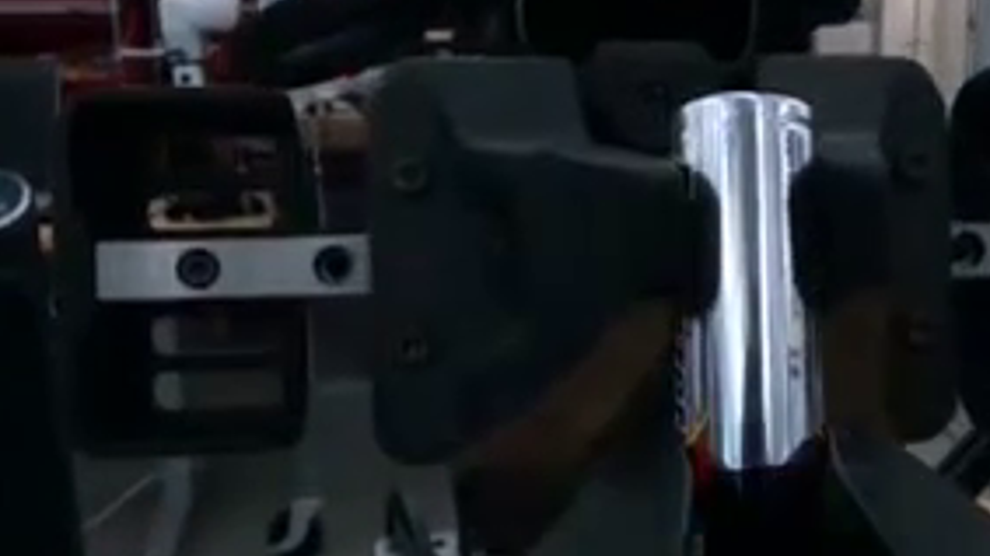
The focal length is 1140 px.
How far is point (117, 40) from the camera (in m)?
3.39
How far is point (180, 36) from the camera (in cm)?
237.2
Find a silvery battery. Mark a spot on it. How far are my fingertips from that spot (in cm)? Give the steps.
Where the fingertips would meet: pixel (766, 477), depth ≈ 11.0 cm
Silvery battery: pixel (743, 131), depth ≈ 11.2 cm
Ahead = object depth − fingertip depth = 11.2 − 11.0 = 0.2 cm
Right of the fingertips ≈ -0.2 cm
Down from the fingertips ≈ -3.4 cm
Straight-line distance = √(ahead² + right² + down²) = √(0.2² + (-0.2)² + (-3.4)²) = 3.4 cm
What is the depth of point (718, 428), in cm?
10.2
